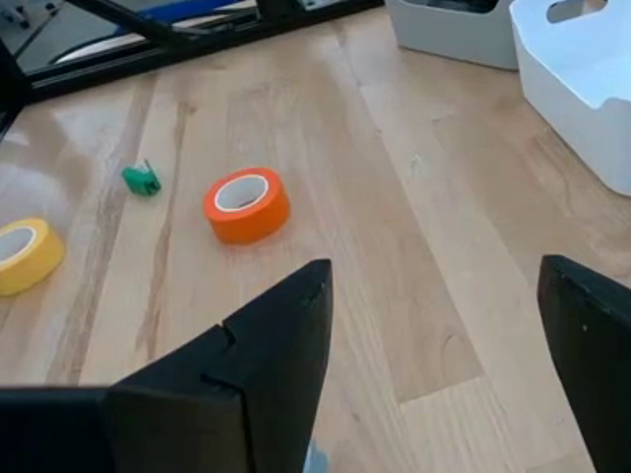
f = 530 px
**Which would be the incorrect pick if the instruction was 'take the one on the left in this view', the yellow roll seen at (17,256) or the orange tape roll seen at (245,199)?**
the orange tape roll

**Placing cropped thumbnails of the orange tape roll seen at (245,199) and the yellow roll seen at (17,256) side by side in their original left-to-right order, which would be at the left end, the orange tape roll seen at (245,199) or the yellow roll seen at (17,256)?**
the yellow roll

